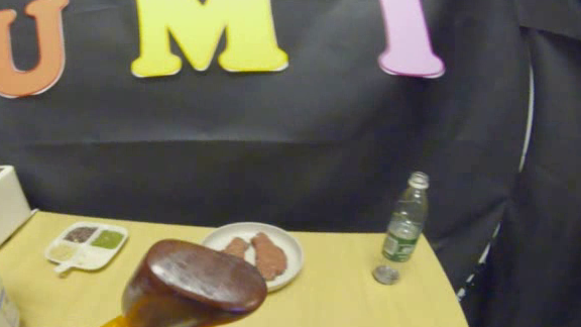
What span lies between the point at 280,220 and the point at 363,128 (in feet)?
1.088

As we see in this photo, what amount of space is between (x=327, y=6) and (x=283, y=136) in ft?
1.254

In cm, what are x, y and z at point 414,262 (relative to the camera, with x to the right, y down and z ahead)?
(28.5, 21.8, 63.5)

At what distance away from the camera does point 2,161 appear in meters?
0.641

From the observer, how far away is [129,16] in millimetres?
647

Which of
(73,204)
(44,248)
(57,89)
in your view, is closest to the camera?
(44,248)

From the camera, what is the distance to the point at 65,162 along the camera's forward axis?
27.61 inches

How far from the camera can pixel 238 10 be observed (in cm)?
69.0

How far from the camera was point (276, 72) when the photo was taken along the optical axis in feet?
2.402

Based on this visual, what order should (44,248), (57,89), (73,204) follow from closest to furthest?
(44,248) → (57,89) → (73,204)

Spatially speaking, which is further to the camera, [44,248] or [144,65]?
[144,65]

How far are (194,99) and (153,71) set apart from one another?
126 mm

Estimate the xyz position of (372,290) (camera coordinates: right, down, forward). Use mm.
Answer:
(173, 248, 553)

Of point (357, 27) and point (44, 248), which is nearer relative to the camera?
point (44, 248)

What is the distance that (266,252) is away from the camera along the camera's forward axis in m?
0.610

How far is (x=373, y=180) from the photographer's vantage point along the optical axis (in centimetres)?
82.3

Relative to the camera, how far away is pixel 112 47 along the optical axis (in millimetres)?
658

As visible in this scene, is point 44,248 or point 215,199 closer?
point 44,248

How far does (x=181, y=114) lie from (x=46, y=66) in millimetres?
386

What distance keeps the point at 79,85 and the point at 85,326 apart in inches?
25.18

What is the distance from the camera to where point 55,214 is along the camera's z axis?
67.2cm

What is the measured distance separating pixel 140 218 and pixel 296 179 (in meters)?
0.423

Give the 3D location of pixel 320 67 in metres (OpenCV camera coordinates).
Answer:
(0.086, -0.249, 0.739)
